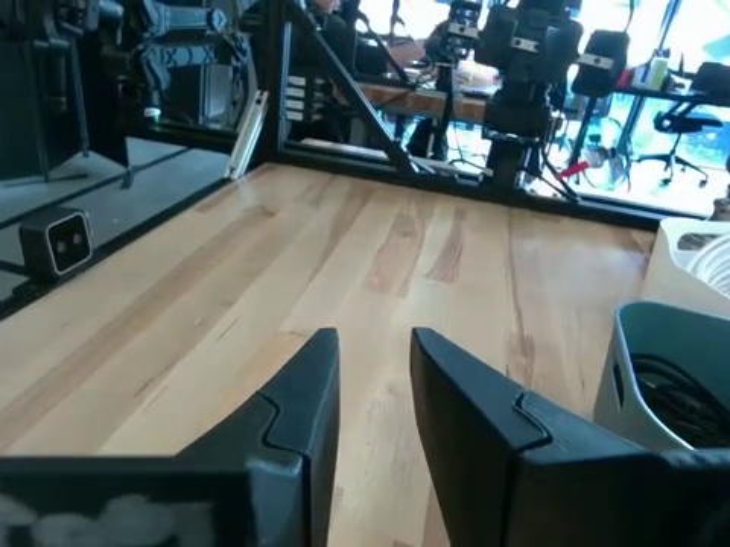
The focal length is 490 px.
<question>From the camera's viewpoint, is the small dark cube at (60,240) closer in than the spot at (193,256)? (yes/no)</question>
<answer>yes</answer>
